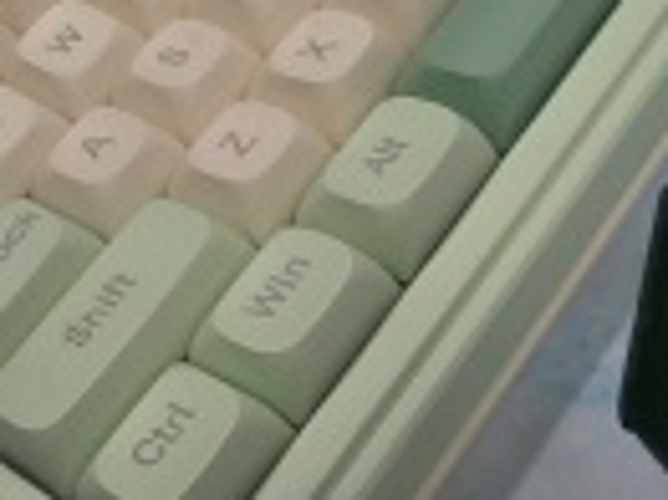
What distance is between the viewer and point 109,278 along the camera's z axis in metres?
0.14

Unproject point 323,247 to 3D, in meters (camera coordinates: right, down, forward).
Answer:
(-0.002, 0.000, 0.139)

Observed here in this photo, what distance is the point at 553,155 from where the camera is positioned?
0.15 metres

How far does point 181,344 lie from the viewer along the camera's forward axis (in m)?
0.14

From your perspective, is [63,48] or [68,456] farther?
[63,48]

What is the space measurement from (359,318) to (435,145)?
0.082 ft

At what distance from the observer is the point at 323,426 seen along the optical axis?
0.13 m

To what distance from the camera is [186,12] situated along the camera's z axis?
172 millimetres

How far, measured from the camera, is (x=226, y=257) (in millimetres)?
144

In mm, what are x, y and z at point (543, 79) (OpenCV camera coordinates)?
(27, -23, 157)

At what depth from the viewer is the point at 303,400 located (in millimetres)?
134

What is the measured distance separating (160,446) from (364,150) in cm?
4.8

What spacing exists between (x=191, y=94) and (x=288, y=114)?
0.053ft

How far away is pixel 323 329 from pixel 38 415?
3.6cm

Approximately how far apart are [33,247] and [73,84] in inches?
1.21

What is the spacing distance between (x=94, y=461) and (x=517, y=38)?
0.08 metres

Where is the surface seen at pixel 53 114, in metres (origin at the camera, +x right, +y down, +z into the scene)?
(-0.042, -0.020, 0.163)

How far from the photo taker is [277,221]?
14.9 cm

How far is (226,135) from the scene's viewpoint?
0.500 ft
